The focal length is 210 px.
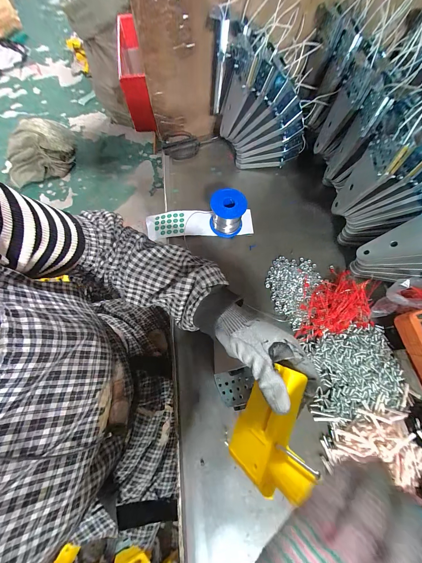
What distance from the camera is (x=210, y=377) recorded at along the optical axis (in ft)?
1.089

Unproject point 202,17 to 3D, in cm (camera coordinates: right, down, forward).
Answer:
(-1.4, -41.5, 33.7)

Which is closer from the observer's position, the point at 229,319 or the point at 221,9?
the point at 229,319

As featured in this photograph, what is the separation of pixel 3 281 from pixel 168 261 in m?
0.174

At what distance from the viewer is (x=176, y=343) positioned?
34.6 cm

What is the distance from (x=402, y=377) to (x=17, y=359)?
48.2 cm

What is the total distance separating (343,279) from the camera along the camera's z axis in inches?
15.15

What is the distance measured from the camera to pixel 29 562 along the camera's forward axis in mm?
157

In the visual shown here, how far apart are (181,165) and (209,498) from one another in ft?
1.993

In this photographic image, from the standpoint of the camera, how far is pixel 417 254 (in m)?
0.316

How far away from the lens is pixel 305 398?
210 millimetres

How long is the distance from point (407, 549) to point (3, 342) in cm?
26.9

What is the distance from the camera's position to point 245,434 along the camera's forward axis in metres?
0.217

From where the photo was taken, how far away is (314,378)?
0.214 metres

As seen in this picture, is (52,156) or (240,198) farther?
(52,156)

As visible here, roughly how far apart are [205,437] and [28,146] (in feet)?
6.989

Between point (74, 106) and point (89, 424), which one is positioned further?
point (74, 106)

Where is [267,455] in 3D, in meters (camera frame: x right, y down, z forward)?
(0.051, 0.157, 0.193)

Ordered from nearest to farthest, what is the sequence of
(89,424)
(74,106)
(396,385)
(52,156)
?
(89,424), (396,385), (52,156), (74,106)

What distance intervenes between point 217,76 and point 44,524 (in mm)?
602

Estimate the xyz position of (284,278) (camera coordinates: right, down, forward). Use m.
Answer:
(0.135, -0.006, 0.390)

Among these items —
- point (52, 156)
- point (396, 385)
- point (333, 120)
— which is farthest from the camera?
point (52, 156)

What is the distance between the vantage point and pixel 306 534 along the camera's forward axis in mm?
129
